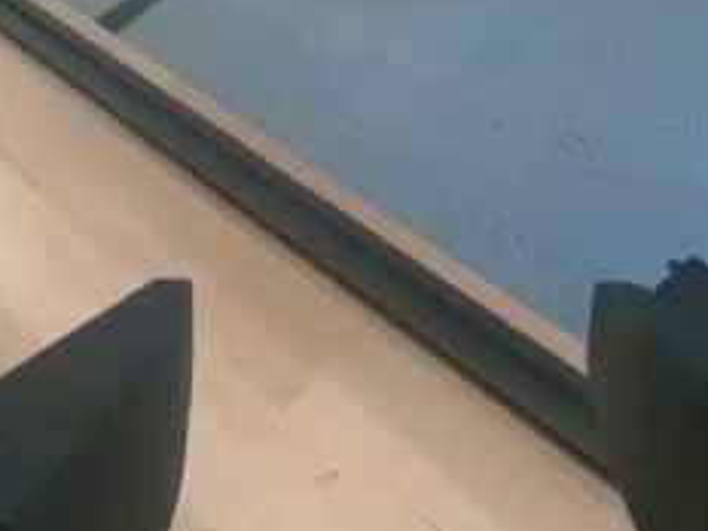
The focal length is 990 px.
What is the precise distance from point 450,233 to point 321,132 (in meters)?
0.308

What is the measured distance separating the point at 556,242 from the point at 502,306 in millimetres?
1080

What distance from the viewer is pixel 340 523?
340mm

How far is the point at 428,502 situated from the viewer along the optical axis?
338 mm

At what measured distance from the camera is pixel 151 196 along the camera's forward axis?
1.459ft

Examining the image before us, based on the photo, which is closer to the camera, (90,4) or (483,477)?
(483,477)

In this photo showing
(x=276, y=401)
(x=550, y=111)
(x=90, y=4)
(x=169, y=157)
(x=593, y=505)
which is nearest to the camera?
(x=593, y=505)

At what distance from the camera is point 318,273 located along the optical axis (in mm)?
400

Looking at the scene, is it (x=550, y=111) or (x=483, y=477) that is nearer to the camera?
(x=483, y=477)

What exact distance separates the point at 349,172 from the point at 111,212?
1123 mm

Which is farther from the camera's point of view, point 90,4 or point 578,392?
point 90,4

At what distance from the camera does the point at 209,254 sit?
1.370 ft

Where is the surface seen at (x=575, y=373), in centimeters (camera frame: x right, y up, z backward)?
(7.2, -3.5, -33.3)

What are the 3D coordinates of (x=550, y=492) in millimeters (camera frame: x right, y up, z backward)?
(63, -72, -330)

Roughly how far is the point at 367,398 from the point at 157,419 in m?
0.278

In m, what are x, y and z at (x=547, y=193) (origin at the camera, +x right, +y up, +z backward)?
(0.281, 0.107, -1.459)

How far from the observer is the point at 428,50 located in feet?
5.519

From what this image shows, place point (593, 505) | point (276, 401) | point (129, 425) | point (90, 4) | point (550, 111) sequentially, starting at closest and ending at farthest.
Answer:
1. point (129, 425)
2. point (593, 505)
3. point (276, 401)
4. point (550, 111)
5. point (90, 4)

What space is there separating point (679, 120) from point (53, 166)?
1.212 metres

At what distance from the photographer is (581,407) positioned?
0.333 m

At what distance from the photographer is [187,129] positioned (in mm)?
448

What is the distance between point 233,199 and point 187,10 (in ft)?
5.065

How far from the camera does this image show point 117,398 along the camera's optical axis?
77mm
